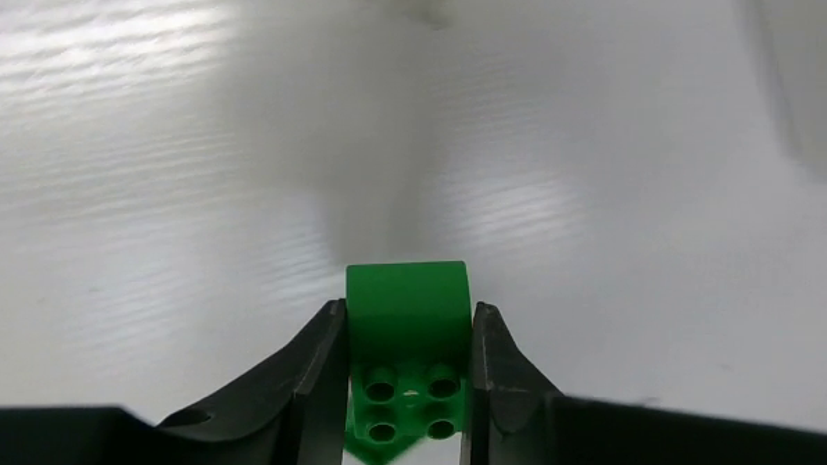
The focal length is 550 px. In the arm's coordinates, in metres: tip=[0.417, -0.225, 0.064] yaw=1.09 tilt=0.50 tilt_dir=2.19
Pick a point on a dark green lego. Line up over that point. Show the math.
Dark green lego: at (408, 308)
Where the gripper would land: (368, 251)
Offset right in the picture ≈ 0.001 m
Offset up in the picture ≈ 0.011 m (as if seen from straight overhead; perspective puts the point's pixel below the landing spot)
Picture right, in the arm's axes = (cos(yaw), sin(yaw)) = (cos(1.09), sin(1.09)) = (0.462, 0.887)
Picture up, in the arm's axes = (-sin(yaw), cos(yaw)) = (-0.887, 0.462)
Move = offset right × picture right + offset up × picture up = 0.001 × (0.462, 0.887) + 0.011 × (-0.887, 0.462) = (-0.009, 0.006) m
Target = tip + move = (0.417, -0.225) + (-0.009, 0.006) = (0.408, -0.219) m
Distance to move = √((-0.009)² + 0.006²) = 0.011 m
Lined up before the move (within 0.02 m)? 0.011 < 0.02, so yes
